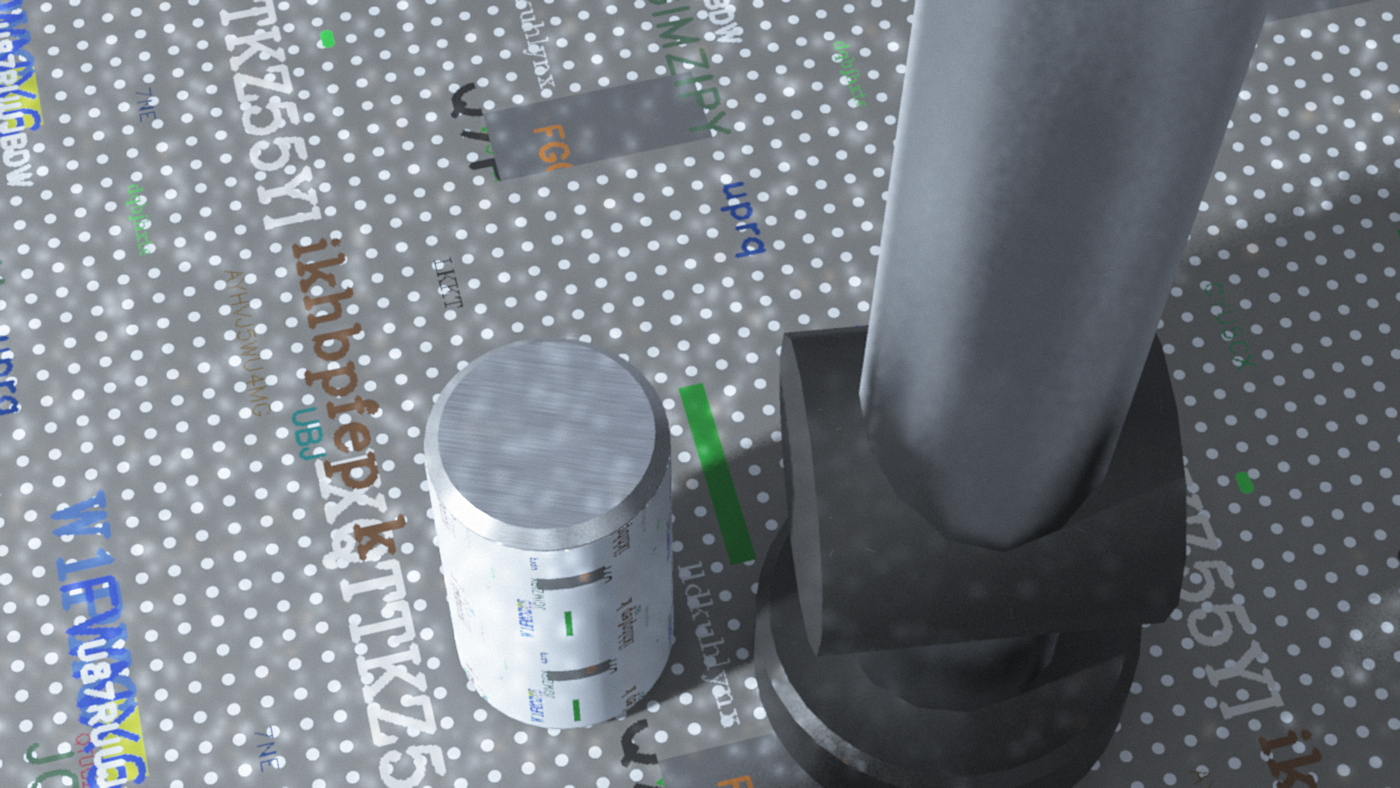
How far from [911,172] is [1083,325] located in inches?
2.03

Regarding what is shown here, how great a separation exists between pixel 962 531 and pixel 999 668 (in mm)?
89

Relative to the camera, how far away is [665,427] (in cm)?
70.7

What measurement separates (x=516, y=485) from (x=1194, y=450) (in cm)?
25.3

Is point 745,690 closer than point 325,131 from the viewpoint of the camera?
Yes

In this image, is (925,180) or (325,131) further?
(325,131)

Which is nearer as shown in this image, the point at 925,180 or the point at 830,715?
the point at 925,180

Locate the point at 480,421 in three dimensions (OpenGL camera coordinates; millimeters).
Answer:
(-59, -7, -704)

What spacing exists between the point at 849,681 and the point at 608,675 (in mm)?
70

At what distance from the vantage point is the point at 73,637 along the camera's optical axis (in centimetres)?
80.6

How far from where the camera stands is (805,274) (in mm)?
876

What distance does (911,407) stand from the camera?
2.030 ft

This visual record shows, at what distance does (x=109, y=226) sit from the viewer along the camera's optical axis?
34.85 inches

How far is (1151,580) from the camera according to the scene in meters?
0.678

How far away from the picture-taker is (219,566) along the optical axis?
81.9 cm

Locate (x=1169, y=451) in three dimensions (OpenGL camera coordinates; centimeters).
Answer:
(11.9, -1.5, -66.6)

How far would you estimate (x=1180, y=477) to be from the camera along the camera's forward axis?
666 millimetres

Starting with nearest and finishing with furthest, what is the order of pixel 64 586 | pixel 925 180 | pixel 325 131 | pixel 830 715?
1. pixel 925 180
2. pixel 830 715
3. pixel 64 586
4. pixel 325 131

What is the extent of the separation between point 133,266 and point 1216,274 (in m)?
0.360

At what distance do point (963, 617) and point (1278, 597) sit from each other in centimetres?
17.4

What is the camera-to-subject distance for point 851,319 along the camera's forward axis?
0.867 m

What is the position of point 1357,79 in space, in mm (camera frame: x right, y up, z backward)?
(229, 110, -919)

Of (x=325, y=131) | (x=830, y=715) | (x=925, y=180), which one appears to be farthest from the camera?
(x=325, y=131)
